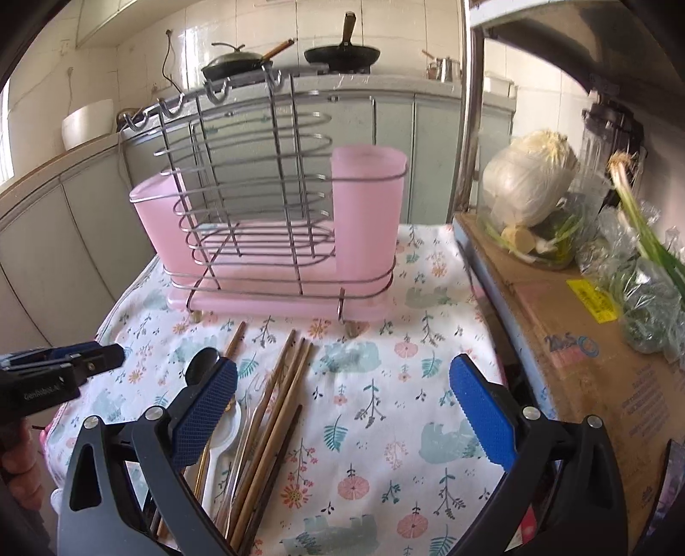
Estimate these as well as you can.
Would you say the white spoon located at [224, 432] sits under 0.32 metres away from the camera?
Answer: Yes.
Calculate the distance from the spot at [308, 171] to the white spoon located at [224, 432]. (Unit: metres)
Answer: 0.848 metres.
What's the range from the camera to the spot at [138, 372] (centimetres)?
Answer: 22.2 centimetres.
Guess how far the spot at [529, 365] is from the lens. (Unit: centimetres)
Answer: 21.2 centimetres.
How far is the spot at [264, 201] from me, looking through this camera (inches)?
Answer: 36.3 inches.
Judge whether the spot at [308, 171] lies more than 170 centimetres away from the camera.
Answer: No.
